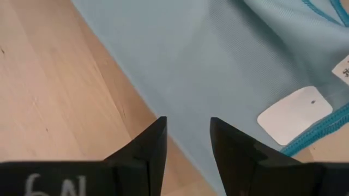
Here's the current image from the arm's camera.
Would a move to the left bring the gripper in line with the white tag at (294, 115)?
No.

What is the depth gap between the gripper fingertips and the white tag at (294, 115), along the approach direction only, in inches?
1.6

